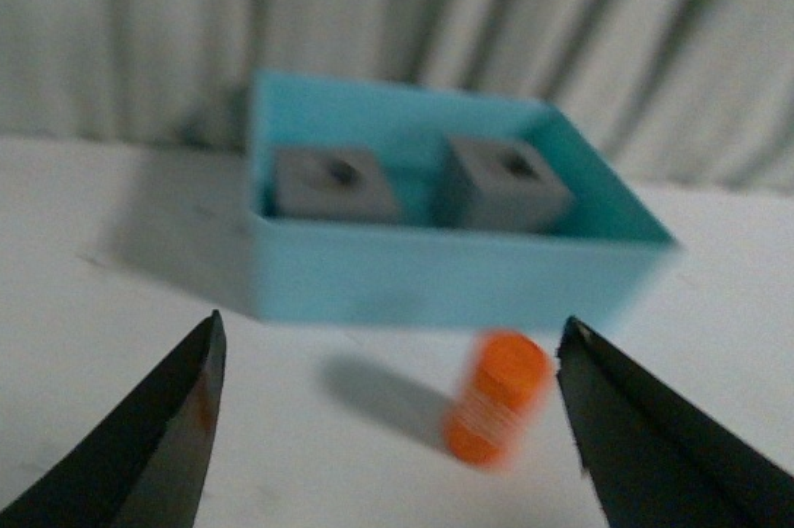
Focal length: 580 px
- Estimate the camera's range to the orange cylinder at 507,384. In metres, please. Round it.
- 0.32 metres
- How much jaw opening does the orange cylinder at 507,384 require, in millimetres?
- 41 millimetres
